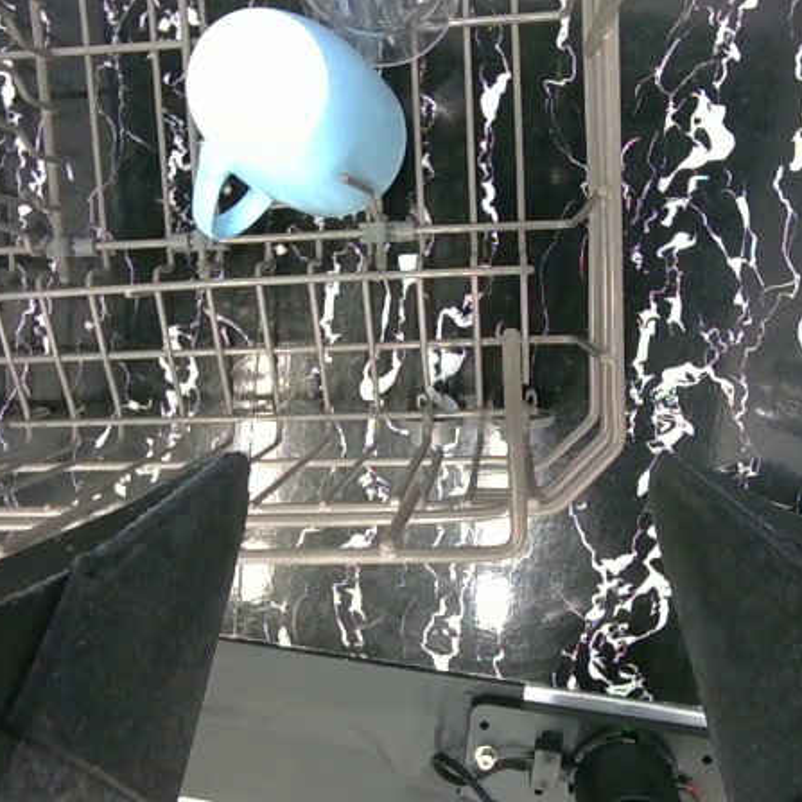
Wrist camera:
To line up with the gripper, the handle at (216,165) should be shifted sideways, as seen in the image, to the right.
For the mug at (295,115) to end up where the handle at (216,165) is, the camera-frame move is 3.9 centimetres left, 1.2 centimetres down and 2.4 centimetres forward.
